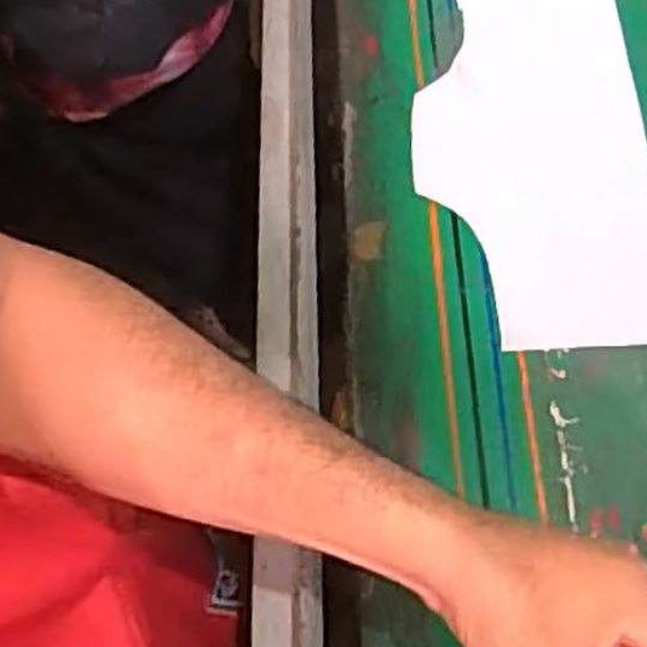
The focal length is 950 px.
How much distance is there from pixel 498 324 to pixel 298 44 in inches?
12.68

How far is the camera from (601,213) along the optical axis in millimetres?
634

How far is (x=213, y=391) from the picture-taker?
17.22 inches

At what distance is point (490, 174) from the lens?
66.2 cm

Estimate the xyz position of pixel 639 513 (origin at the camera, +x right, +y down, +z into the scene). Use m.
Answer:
(0.182, 0.108, 0.542)

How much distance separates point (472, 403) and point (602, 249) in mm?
137

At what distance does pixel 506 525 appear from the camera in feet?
1.42

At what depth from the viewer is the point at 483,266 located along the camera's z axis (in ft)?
2.06

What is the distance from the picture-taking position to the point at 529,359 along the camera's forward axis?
0.60 meters

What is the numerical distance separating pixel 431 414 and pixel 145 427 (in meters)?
0.23

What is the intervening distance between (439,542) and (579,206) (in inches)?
12.12

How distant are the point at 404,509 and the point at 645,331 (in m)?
0.24

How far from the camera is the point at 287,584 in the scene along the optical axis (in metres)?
0.57

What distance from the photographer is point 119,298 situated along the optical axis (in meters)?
0.45

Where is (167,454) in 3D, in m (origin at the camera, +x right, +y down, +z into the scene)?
(-0.066, 0.055, 0.437)

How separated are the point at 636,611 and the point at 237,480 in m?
0.18

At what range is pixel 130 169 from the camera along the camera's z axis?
0.98 m

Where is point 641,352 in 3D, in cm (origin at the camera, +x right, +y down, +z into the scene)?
(20.0, 1.8, 58.3)
